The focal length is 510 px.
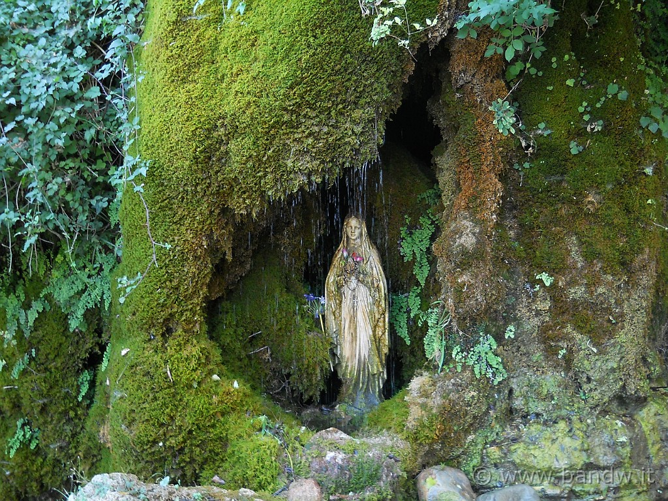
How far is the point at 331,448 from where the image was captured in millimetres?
3596

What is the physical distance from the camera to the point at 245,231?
13.4ft

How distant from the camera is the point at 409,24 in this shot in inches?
141

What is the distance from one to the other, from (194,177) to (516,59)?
264 cm

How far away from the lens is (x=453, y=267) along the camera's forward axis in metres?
3.94

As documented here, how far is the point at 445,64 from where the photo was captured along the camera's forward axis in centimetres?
409

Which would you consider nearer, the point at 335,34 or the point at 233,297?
the point at 335,34

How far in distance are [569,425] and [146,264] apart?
3365 mm

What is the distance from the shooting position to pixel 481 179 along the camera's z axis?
3.92 m

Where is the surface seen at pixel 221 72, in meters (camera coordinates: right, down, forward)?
(-0.81, -1.28, 3.69)

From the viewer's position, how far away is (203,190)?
3746 millimetres

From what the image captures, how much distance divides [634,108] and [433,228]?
181 cm

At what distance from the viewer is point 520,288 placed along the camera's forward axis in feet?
13.3

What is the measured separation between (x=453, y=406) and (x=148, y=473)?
223 cm

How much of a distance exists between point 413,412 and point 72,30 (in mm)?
3891

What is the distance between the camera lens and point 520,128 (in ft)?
13.1

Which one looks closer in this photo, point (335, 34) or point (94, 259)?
point (335, 34)

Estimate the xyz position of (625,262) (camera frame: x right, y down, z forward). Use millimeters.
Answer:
(2255, 93, 3982)

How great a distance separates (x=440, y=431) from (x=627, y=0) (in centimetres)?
363

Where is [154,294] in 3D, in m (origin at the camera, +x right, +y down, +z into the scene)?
(-1.30, 0.32, 3.73)
